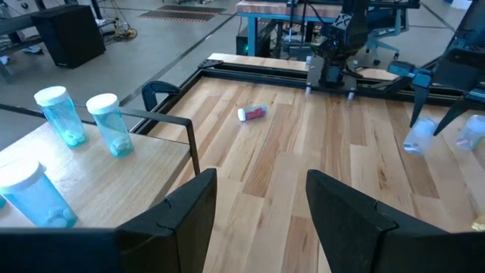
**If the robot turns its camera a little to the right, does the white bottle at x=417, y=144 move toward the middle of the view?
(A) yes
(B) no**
A

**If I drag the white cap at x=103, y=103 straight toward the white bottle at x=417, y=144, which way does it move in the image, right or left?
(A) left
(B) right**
B

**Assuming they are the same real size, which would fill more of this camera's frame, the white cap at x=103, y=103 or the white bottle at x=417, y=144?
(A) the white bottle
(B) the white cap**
B

